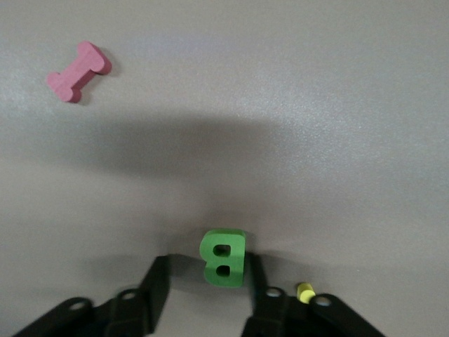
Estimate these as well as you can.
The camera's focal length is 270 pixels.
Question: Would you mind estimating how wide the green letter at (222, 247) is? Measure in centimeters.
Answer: 2.3 centimeters

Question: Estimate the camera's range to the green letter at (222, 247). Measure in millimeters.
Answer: 153 millimeters

